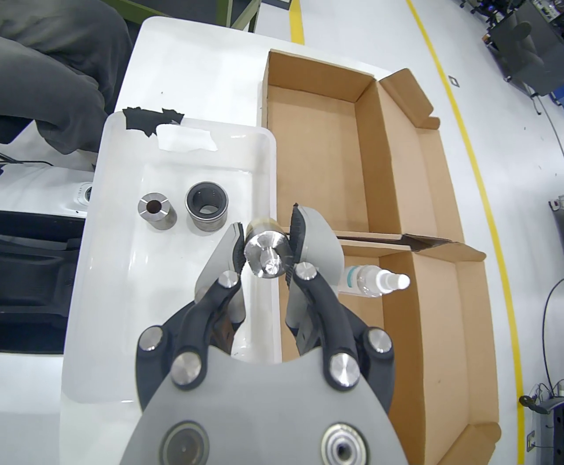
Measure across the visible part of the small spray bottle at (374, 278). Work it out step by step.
Physical size: about 4.0 cm
Edge pixels: (372, 298), (376, 266)
Apparent size = sqrt((376 - 372)^2 + (298 - 266)^2) = 32 px
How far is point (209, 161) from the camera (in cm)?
32.9
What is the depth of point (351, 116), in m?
0.441
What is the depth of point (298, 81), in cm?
40.5
